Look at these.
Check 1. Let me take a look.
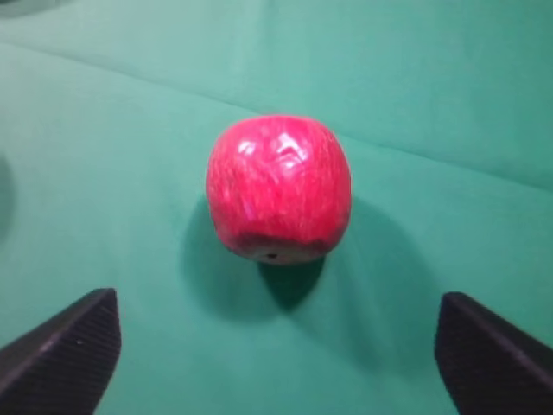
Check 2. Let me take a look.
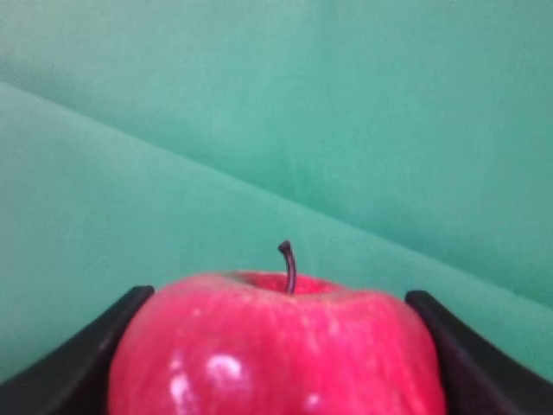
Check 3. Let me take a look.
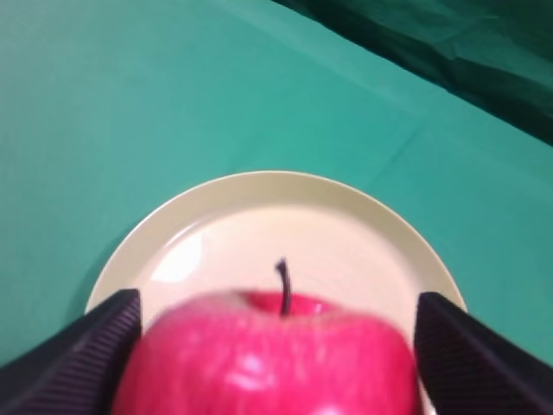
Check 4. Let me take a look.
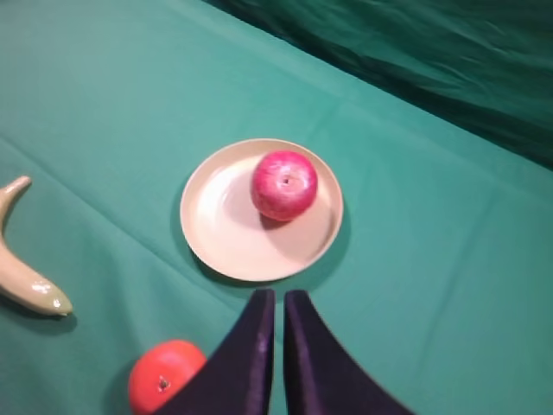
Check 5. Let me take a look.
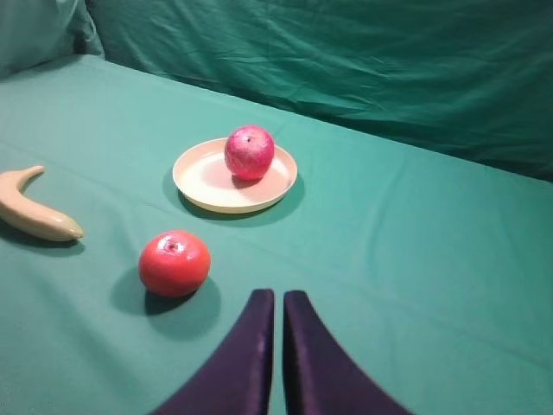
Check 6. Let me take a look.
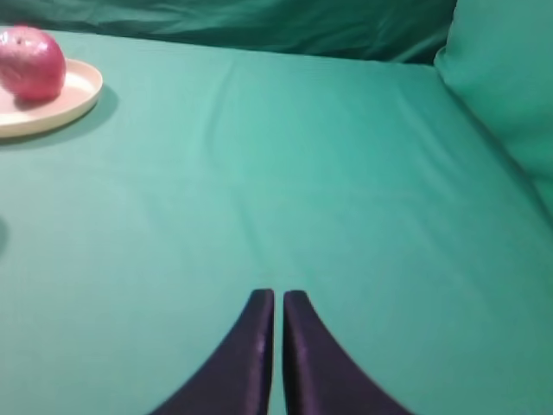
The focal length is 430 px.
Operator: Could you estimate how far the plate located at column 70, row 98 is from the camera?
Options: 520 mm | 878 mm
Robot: 520 mm
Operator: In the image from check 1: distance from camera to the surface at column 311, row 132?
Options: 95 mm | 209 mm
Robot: 209 mm
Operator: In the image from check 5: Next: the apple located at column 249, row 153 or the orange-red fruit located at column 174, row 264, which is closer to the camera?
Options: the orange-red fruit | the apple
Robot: the orange-red fruit
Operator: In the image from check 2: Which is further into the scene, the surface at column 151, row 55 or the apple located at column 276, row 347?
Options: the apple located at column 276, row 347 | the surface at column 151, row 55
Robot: the surface at column 151, row 55
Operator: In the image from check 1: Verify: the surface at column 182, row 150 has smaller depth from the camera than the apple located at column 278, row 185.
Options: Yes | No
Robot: No
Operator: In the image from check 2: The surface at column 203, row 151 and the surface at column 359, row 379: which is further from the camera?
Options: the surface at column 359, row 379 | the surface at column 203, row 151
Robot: the surface at column 203, row 151
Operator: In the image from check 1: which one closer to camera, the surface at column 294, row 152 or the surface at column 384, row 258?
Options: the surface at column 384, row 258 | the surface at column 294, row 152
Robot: the surface at column 294, row 152
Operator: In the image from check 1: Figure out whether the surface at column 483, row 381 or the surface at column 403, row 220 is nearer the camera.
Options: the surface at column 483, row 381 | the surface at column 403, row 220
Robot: the surface at column 483, row 381
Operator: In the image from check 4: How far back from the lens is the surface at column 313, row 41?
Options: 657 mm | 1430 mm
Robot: 657 mm
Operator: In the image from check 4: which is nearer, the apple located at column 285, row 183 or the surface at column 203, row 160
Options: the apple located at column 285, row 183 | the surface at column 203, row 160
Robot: the apple located at column 285, row 183
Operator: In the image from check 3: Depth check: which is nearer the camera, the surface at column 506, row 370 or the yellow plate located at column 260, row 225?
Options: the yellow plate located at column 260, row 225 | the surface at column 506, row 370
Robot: the surface at column 506, row 370
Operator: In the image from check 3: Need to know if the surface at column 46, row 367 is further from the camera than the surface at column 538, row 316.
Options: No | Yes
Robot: No
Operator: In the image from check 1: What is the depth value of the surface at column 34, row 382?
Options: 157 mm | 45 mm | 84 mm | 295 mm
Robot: 84 mm
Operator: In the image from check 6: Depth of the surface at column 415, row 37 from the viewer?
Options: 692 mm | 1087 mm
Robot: 692 mm
